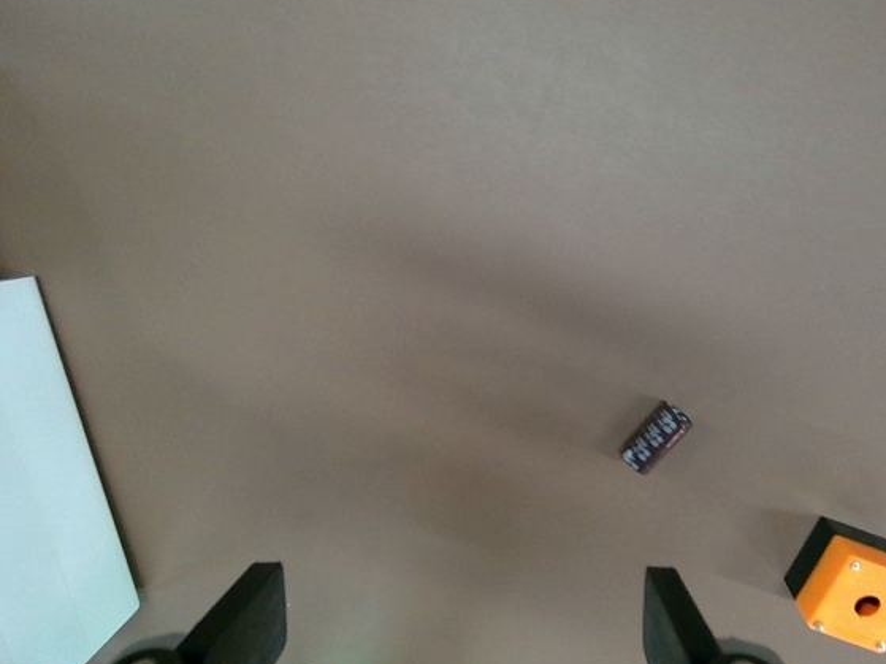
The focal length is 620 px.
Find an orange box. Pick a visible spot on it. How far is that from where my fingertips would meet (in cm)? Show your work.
Where the fingertips would meet: at (470, 582), depth ≈ 16.4 cm
Orange box: at (853, 587), depth ≈ 50.8 cm
Forward = object depth - fingertip depth = 50.8 - 16.4 = 34.4 cm
Right of the fingertips ≈ 29.7 cm
Down from the fingertips ≈ 13.1 cm
Total distance = √(forward² + right² + down²) = √(34.4² + 29.7² + 13.1²) = 47.3 cm
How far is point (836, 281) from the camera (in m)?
0.498
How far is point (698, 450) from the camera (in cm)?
55.1
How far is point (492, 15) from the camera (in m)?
0.459
